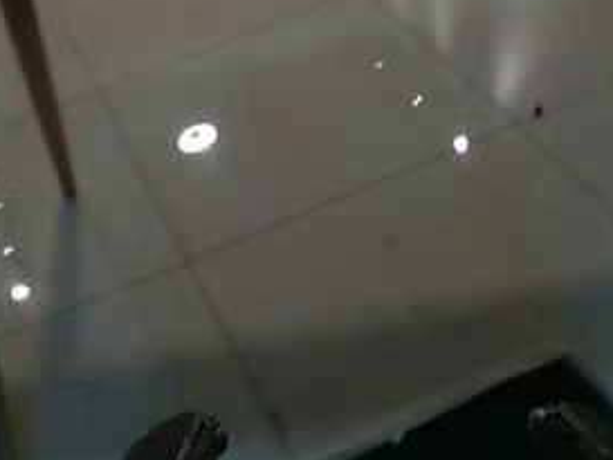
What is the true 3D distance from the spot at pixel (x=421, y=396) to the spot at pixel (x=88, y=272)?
52 centimeters.
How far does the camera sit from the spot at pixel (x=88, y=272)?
131 centimeters.
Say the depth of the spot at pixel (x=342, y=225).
130 centimeters.
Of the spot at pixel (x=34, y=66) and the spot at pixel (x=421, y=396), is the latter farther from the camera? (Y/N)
N.
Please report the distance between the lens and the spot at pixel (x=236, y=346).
116 centimeters.
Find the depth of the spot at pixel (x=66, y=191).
144 centimeters.
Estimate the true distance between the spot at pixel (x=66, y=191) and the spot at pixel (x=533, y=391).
79 centimeters.
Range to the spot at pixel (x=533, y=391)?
104 centimeters.
